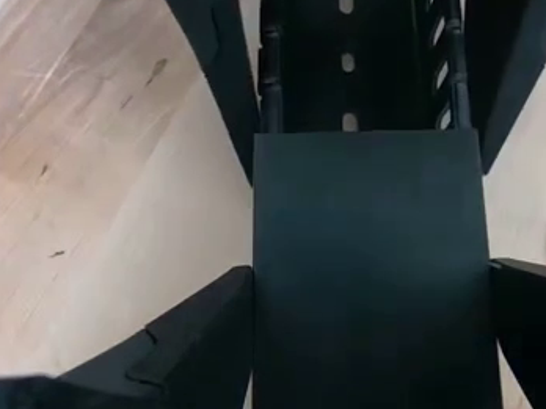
Which is nearer to us in this shot, the black slotted duct at (353,18) or the point at (156,66)? -> black slotted duct at (353,18)
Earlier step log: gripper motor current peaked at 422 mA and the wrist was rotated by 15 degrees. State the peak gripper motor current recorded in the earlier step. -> The gripper motor current peaked at 422 mA.
Find the depth of the flat cover at (369,300). (Unit: centimeters) Number only. -> 10.3
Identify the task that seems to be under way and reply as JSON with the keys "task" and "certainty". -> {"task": "handling or positioning a dark flat-faced part near a black slotted piece", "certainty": "low"}
What's the camera depth reading for the point at (113,381)? (Unit: centimeters) Number only. -> 6.1
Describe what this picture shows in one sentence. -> A close-up view looks down on a dark, flat rectangular surface next to a black part with a row of oval slots, with black gripper parts at the sides and a light wood-grain surface beneath.
Would the point at (156,254) be farther from the viewpoint than the point at (173,336)? Write 1 for yes and 0 for no. -> 1
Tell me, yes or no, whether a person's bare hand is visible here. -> No, there is no bare hand in view.
